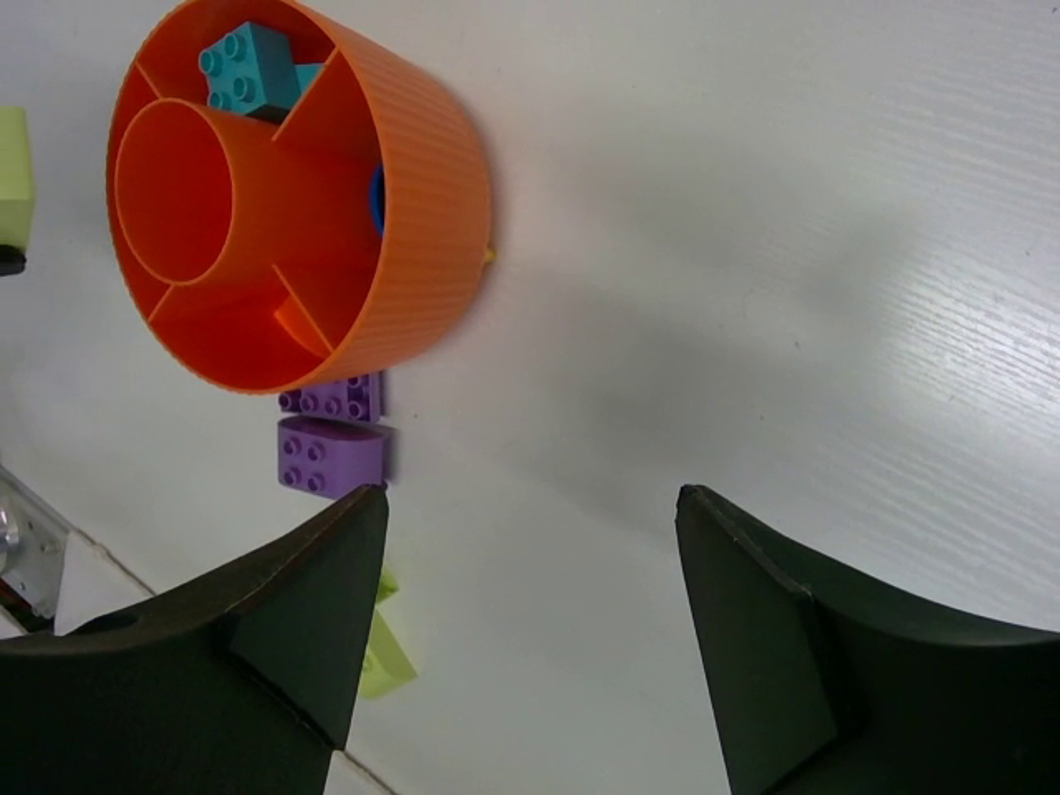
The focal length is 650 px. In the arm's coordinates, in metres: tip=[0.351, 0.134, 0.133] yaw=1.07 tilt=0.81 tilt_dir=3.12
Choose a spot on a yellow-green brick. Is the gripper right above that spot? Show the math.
Yellow-green brick: pixel (12, 197)
Going straight down, the gripper lands at: (681, 408)
Gap right in the picture ≈ -0.176 m
Gap up in the picture ≈ 0.079 m
Picture right, in the arm's axes = (cos(yaw), sin(yaw)) = (cos(1.07), sin(1.07)) = (0.480, 0.877)
Picture up, in the arm's axes = (-sin(yaw), cos(yaw)) = (-0.877, 0.480)
Move = gap right · picture right + gap up · picture up = -0.176 · (0.480, 0.877) + 0.079 · (-0.877, 0.480) = (-0.154, -0.116) m
Goal = tip + move = (0.351, 0.134) + (-0.154, -0.116) = (0.197, 0.018) m
Length of the move = √((-0.154)² + (-0.116)²) = 0.193 m
Lined up (within 0.02 m)? 0.193 ≥ 0.02, so no
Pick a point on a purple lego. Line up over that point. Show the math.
Purple lego: pixel (328, 459)
Going straight down, the gripper lands at: (681, 408)
Gap right in the picture ≈ -0.165 m
Gap up in the picture ≈ -0.030 m
Picture right, in the arm's axes = (cos(yaw), sin(yaw)) = (cos(1.07), sin(1.07)) = (0.480, 0.877)
Picture up, in the arm's axes = (-sin(yaw), cos(yaw)) = (-0.877, 0.480)
Move = gap right · picture right + gap up · picture up = -0.165 · (0.480, 0.877) + (-0.030) · (-0.877, 0.480) = (-0.053, -0.159) m
Goal = tip + move = (0.351, 0.134) + (-0.053, -0.159) = (0.298, -0.025) m
Length of the move = √((-0.053)² + (-0.159)²) = 0.168 m
Already lined up (within 0.02 m)? 0.168 ≥ 0.02, so no
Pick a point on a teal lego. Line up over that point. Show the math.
Teal lego: pixel (252, 78)
Going straight down, the gripper lands at: (681, 408)
Gap right in the picture ≈ -0.151 m
Gap up in the picture ≈ 0.132 m
Picture right, in the arm's axes = (cos(yaw), sin(yaw)) = (cos(1.07), sin(1.07)) = (0.480, 0.877)
Picture up, in the arm's axes = (-sin(yaw), cos(yaw)) = (-0.877, 0.480)
Move = gap right · picture right + gap up · picture up = -0.151 · (0.480, 0.877) + 0.132 · (-0.877, 0.480) = (-0.188, -0.069) m
Goal = tip + move = (0.351, 0.134) + (-0.188, -0.069) = (0.163, 0.065) m
Length of the move = √((-0.188)² + (-0.069)²) = 0.200 m
Already lined up (within 0.02 m)? 0.200 ≥ 0.02, so no
